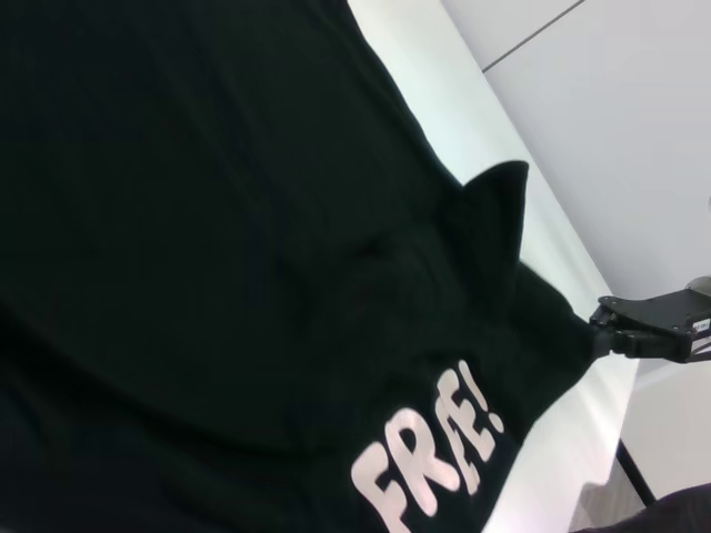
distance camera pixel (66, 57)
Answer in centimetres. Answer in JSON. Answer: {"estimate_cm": 30.7}
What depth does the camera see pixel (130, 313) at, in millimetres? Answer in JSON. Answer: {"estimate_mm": 266}
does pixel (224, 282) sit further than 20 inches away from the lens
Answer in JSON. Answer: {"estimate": false}
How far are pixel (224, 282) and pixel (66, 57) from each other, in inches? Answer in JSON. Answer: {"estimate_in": 4.8}
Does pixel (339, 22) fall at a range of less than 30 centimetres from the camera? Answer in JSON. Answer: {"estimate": false}
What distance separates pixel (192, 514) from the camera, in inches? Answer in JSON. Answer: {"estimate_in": 9.6}
